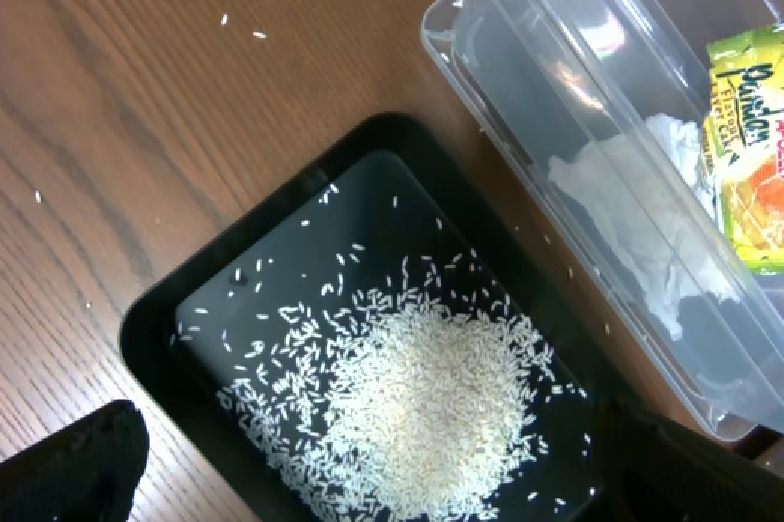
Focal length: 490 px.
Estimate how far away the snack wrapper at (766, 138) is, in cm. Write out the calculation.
Real size ≈ 13.0 cm
Edges: (758, 30), (776, 271)
Apparent size = √((776 - 758)² + (271 - 30)²) = 242 px
Distance from the camera = focal length · real size / apparent size = 490 · 13.0 / 242 = 26.3 cm
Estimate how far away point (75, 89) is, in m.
0.27
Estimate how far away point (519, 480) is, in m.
0.29
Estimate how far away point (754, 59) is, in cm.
24.5
